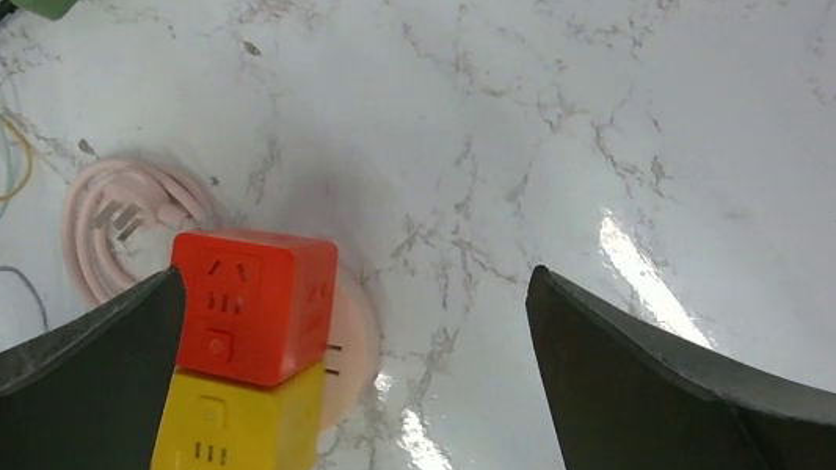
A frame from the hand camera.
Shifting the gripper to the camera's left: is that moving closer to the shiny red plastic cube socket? yes
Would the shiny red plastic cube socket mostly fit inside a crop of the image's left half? yes
